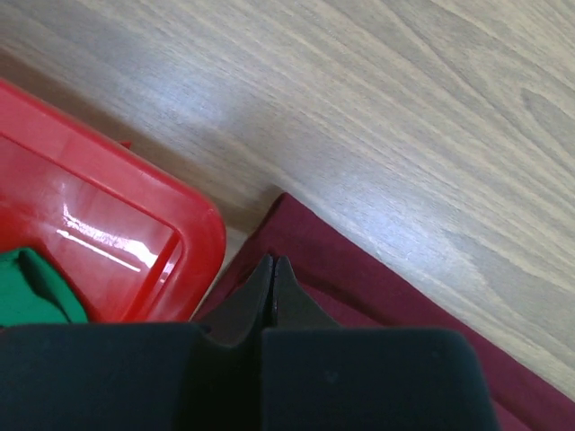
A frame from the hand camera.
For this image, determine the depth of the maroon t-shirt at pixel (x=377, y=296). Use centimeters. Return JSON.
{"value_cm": 21.6}
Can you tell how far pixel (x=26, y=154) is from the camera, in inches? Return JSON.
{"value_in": 6.7}
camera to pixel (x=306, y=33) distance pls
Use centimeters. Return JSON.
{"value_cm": 18.0}
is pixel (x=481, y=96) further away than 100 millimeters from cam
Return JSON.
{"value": true}
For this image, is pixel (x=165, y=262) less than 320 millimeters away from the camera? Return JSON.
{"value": true}
